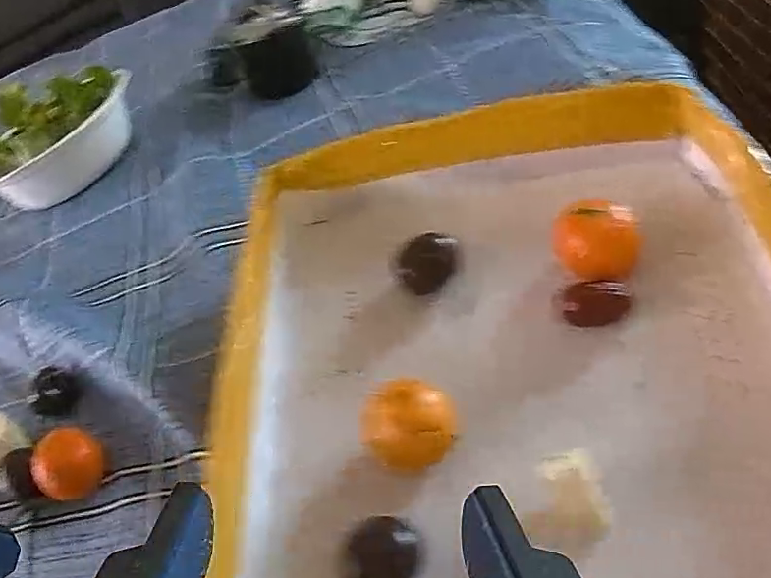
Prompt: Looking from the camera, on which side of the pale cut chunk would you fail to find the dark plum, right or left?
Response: Right

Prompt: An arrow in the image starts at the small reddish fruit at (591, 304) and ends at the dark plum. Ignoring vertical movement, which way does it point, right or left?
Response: Left

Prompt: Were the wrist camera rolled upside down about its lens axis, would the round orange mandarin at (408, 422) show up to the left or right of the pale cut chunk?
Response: Right

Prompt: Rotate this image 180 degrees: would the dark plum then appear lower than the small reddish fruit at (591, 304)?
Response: No

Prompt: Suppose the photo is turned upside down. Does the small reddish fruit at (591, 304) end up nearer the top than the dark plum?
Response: No

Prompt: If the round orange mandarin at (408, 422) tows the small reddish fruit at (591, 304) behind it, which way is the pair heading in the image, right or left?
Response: Left

